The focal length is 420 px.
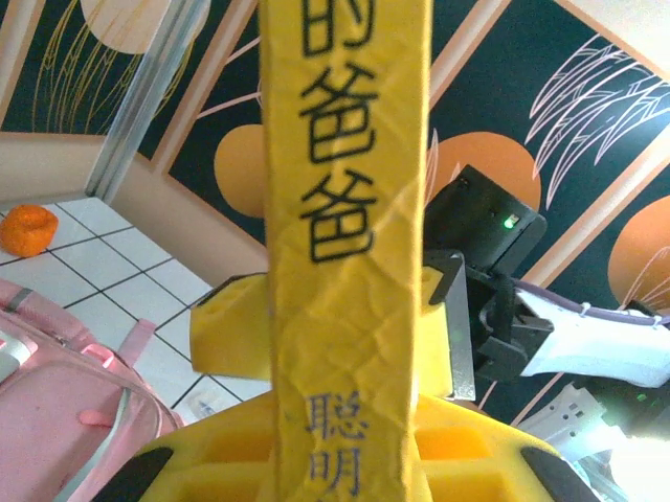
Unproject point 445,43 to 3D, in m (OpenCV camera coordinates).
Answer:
(0.182, -0.340, 0.665)

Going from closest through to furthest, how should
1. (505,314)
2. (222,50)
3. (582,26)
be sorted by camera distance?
(505,314), (582,26), (222,50)

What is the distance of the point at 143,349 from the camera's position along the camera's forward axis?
22.80 inches

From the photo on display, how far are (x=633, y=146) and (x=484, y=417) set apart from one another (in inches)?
30.22

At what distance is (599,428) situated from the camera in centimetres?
42.4

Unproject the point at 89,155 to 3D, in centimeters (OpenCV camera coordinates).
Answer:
(-46.2, -18.6, 77.8)

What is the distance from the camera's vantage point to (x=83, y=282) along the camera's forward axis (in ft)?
2.001

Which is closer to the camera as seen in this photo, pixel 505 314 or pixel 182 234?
pixel 505 314

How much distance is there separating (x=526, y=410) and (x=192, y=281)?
0.677 meters

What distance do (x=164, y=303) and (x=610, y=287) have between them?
2.517 feet

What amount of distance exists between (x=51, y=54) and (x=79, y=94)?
90 millimetres

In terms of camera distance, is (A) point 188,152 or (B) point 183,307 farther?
(A) point 188,152

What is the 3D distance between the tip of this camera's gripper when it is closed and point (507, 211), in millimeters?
197

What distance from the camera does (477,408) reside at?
0.801 m

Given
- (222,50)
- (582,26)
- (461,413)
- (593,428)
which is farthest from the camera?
(222,50)

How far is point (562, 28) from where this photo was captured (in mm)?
634

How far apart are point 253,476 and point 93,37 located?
29.71 inches

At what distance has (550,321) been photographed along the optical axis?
32.4cm

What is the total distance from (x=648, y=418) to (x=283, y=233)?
509mm

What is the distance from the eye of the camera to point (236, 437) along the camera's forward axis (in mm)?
72

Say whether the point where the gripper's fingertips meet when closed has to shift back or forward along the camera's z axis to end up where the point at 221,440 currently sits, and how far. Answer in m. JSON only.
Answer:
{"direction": "back", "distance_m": 0.024}

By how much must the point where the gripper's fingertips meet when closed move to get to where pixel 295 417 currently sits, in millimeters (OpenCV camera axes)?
(-6, -16, -47)

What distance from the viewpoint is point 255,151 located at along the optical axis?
0.786 meters

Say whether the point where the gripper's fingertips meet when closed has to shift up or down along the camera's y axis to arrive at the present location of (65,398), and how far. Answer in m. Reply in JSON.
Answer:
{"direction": "down", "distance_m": 0.103}

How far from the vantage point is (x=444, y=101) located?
687mm

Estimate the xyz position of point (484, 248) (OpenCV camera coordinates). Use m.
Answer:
(0.095, -0.003, 0.259)

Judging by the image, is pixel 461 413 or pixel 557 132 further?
pixel 557 132
